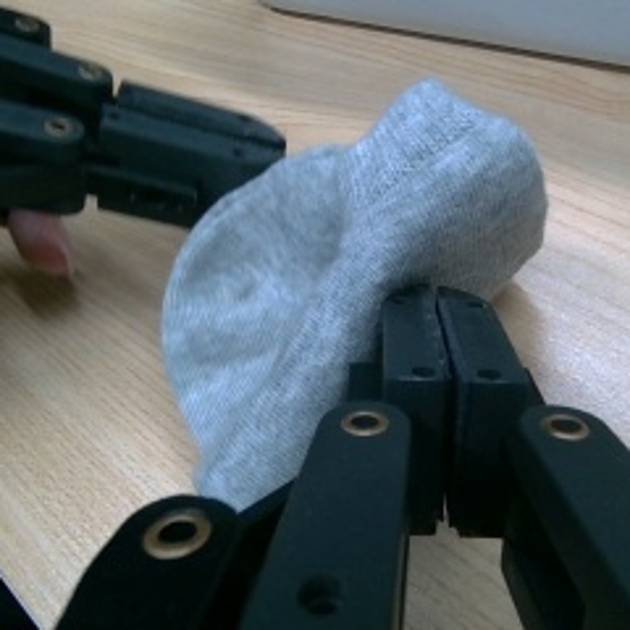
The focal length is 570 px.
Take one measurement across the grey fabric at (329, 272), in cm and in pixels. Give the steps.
Actual size ≈ 7.3 cm
Opposite edges: (182, 406), (499, 118)
Size in the image = √((499 - 182)² + (406 - 118)²) = 428 px
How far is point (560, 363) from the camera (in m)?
0.124
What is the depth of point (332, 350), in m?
0.088
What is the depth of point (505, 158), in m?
0.085
